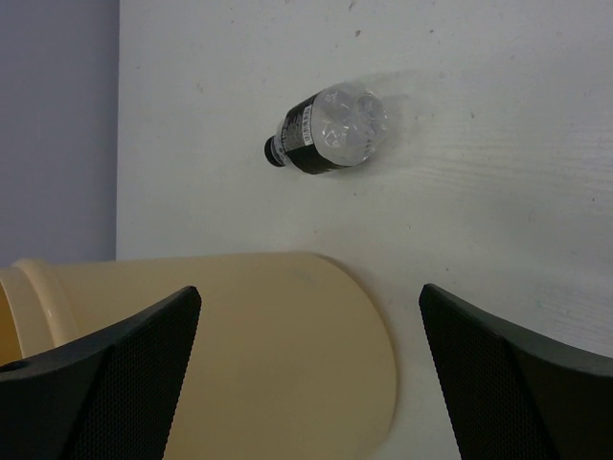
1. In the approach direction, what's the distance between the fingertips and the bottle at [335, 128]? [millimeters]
150 mm
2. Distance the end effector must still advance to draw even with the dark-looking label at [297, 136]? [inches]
7 in
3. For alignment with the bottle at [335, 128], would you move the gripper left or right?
Right
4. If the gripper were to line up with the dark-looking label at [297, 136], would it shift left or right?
Left
